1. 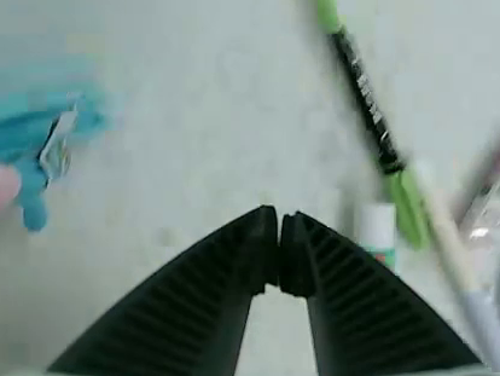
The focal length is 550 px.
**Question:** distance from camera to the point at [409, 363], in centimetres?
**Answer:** 8.6 centimeters

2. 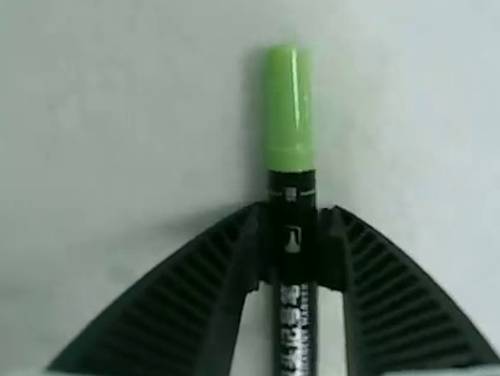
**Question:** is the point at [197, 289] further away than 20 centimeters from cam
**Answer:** no

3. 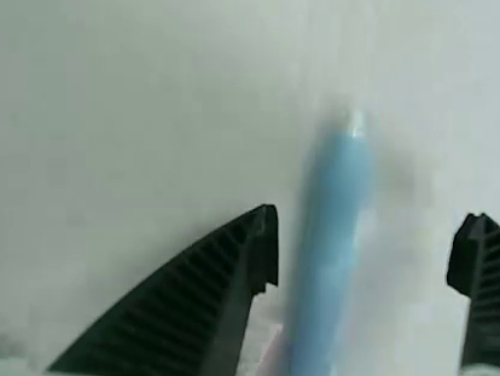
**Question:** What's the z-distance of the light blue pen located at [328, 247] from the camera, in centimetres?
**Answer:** 15.2 centimeters

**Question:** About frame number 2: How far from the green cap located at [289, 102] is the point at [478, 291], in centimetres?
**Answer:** 7.2 centimeters

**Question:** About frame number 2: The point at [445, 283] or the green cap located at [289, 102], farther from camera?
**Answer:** the point at [445, 283]

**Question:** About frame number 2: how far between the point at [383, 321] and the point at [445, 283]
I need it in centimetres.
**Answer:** 5.6 centimeters

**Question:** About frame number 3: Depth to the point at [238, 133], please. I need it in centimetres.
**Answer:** 14.9 centimeters

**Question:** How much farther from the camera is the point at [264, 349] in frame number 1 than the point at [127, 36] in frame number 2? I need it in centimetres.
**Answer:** 17.3 centimeters

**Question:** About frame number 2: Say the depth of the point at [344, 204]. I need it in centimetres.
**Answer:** 13.5 centimeters

